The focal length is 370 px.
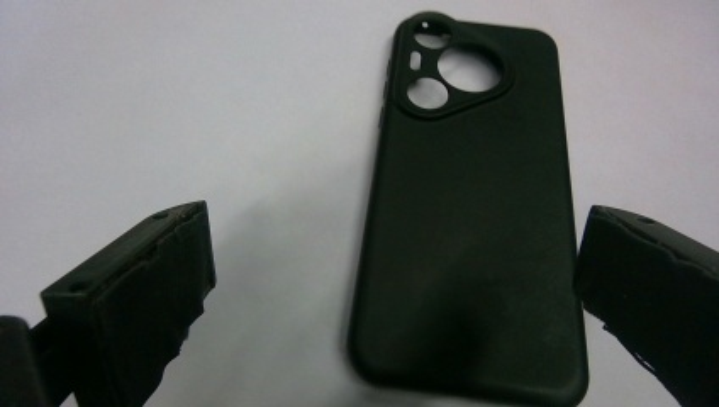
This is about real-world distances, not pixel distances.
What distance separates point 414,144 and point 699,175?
0.123 meters

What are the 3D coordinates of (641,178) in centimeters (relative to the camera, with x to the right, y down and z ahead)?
(11.9, -1.1, 15.5)

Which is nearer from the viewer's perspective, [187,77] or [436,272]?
[436,272]

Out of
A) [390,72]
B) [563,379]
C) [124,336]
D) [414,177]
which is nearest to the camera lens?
[124,336]

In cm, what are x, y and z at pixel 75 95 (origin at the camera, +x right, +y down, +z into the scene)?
(-13.5, -5.2, 17.4)

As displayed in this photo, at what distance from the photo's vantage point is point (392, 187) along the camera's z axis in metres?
0.142

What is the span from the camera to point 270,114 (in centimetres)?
16.9

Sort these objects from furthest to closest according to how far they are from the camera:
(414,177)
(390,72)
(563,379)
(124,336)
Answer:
(390,72), (414,177), (563,379), (124,336)

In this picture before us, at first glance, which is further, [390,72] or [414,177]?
[390,72]

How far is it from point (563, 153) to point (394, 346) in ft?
0.336

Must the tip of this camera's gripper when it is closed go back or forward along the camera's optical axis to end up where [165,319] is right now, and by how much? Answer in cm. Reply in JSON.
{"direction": "back", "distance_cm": 4.3}

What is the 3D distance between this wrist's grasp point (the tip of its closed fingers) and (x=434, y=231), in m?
0.028

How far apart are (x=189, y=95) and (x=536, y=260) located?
16.6 centimetres

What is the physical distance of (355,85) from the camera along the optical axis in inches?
6.91

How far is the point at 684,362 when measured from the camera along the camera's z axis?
0.064m

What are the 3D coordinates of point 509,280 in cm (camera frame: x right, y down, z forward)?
(5.2, 2.7, 12.8)

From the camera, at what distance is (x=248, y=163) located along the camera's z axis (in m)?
0.158

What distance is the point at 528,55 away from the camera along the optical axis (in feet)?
0.557

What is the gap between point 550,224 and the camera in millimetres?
136

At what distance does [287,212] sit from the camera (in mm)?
149

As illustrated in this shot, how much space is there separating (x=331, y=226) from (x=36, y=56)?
17.7 cm

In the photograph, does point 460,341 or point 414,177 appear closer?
point 460,341

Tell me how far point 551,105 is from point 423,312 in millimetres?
106

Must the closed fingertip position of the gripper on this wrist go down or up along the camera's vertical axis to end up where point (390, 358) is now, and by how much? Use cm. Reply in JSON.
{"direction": "down", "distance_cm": 4.2}

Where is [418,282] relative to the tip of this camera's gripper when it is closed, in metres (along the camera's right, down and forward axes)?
(0.011, 0.020, 0.014)

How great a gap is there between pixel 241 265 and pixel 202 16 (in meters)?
0.142

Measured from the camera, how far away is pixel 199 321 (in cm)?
13.1
